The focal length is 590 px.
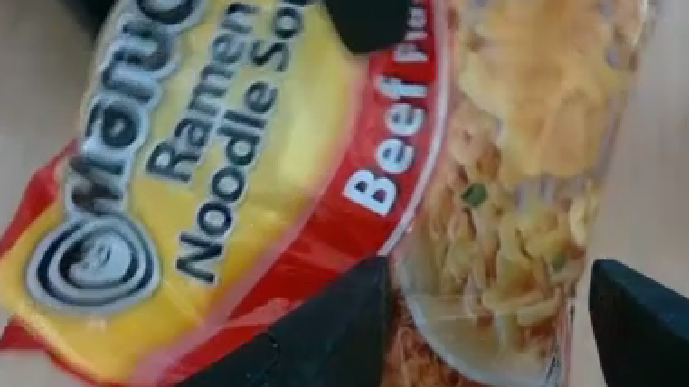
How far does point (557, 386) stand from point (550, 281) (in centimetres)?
2.0

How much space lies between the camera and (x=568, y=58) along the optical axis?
0.101 metres

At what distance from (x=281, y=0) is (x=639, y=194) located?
3.57 inches

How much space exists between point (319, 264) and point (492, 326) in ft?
0.104

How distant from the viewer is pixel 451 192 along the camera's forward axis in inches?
3.94

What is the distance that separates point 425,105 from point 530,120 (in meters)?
0.019

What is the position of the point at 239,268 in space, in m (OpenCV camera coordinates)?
(-0.017, 0.012, 0.102)

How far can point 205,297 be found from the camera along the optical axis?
10.2 centimetres

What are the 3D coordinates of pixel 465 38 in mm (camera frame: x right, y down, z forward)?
(22, -28, 103)

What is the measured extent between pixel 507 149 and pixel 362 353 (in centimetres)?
4.3

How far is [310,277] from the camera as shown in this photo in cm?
10.1

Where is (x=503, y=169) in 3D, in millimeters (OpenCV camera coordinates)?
(28, -4, 100)

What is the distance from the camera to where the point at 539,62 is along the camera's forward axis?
10.2cm

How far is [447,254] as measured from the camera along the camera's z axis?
100 mm

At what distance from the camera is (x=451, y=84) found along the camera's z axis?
0.102 m

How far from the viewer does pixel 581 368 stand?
11.9cm

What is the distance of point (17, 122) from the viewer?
13.9 cm
